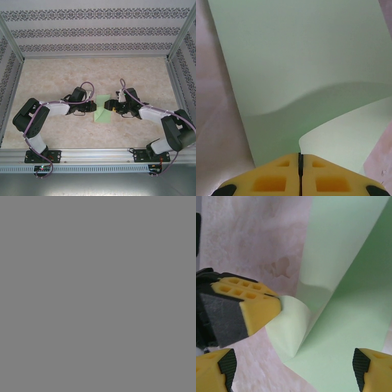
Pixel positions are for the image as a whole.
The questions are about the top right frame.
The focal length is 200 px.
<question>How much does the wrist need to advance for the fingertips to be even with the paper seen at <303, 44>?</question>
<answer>~55 millimetres</answer>
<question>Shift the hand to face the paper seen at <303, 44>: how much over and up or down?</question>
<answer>1 millimetre right, 44 millimetres up</answer>
